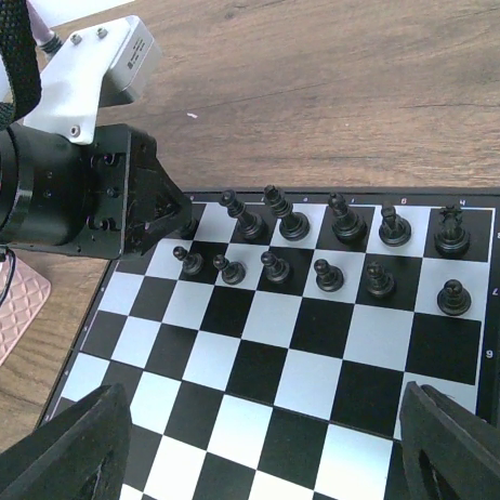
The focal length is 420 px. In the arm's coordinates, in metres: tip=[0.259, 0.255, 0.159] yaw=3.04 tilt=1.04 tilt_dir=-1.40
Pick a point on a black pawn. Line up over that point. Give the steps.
Black pawn: pixel (294, 227)
Where the gripper would land: (379, 463)
Offset right in the image ≈ -0.032 m
Offset up in the image ≈ 0.132 m
Image right, in the arm's axes = (cos(yaw), sin(yaw)) = (cos(3.04), sin(3.04)) = (-0.995, 0.101)
Image up, in the arm's axes = (-sin(yaw), cos(yaw)) = (-0.101, -0.995)
Move = offset right · image right + offset up · image up = -0.032 · (-0.995, 0.101) + 0.132 · (-0.101, -0.995) = (0.019, -0.135) m
Target = tip + move = (0.259, 0.255) + (0.019, -0.135) = (0.278, 0.120) m
Length of the move = √(0.019² + (-0.135)²) = 0.136 m
Lined up already (within 0.02 m)? 0.136 ≥ 0.02, so no
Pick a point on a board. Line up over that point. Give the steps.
Board: pixel (263, 384)
Where the gripper would land: (379, 463)
Offset right in the image ≈ -0.058 m
Offset up in the image ≈ 0.041 m
Image right, in the arm's axes = (cos(yaw), sin(yaw)) = (cos(3.04), sin(3.04)) = (-0.995, 0.101)
Image up, in the arm's axes = (-sin(yaw), cos(yaw)) = (-0.101, -0.995)
Move = offset right · image right + offset up · image up = -0.058 · (-0.995, 0.101) + 0.041 · (-0.101, -0.995) = (0.054, -0.047) m
Target = tip + move = (0.259, 0.255) + (0.054, -0.047) = (0.313, 0.208) m
Length of the move = √(0.054² + (-0.047)²) = 0.072 m
Lined up already (within 0.02 m)? 0.072 ≥ 0.02, so no
